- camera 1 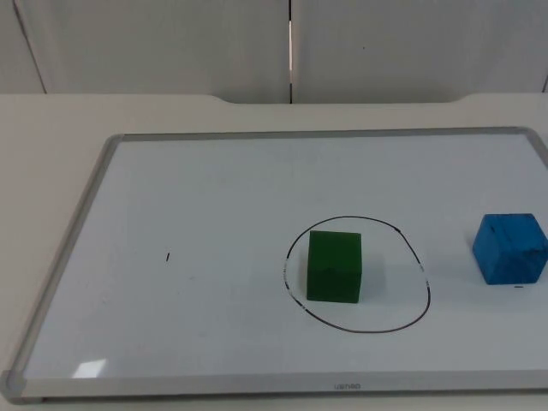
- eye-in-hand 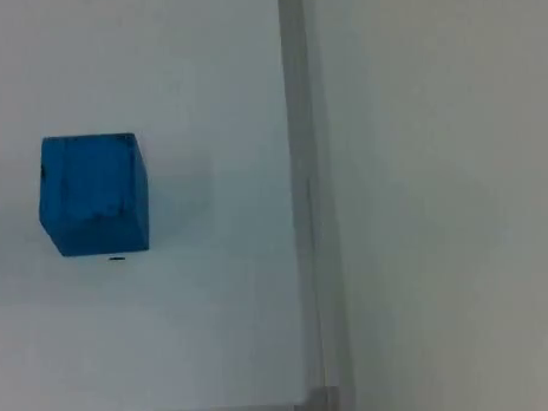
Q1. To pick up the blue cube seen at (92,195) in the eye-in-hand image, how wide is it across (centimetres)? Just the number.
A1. 5.9

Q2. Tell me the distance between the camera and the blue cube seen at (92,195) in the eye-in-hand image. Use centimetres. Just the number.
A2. 36.3

